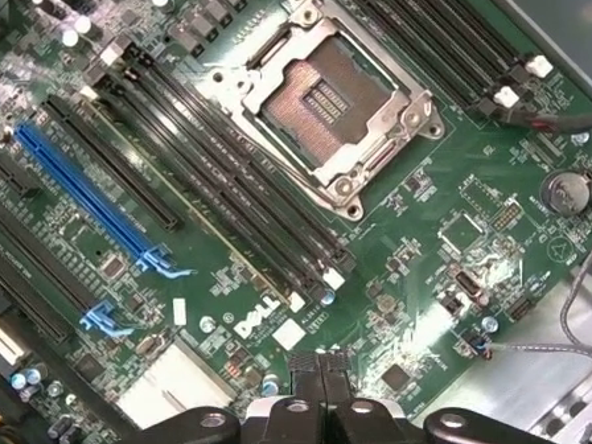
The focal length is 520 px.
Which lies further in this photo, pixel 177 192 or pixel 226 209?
pixel 226 209

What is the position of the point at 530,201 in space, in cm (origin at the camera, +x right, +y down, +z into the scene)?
(11.6, -1.0, 25.7)

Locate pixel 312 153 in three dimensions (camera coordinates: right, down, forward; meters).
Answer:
(0.008, -0.034, 0.257)

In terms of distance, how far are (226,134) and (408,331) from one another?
0.134m

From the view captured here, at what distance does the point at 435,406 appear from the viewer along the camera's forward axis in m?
0.267

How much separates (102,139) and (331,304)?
143mm

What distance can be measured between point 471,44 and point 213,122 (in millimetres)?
131

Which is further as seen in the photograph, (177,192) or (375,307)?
(375,307)

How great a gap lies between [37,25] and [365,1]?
0.167 metres

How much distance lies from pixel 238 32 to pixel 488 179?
143 mm

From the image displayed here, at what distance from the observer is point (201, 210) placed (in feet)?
0.808

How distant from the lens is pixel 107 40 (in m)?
0.260

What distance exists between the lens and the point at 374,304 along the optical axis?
0.864 feet

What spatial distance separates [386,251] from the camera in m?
0.261

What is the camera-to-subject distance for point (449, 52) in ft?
0.820

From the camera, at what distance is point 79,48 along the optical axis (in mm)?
259

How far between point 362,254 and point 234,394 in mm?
97

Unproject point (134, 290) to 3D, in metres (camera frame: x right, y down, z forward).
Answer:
(-0.084, 0.035, 0.268)

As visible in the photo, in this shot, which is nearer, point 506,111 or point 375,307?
point 506,111

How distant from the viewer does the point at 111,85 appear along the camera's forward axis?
9.78 inches

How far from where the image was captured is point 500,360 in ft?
0.887
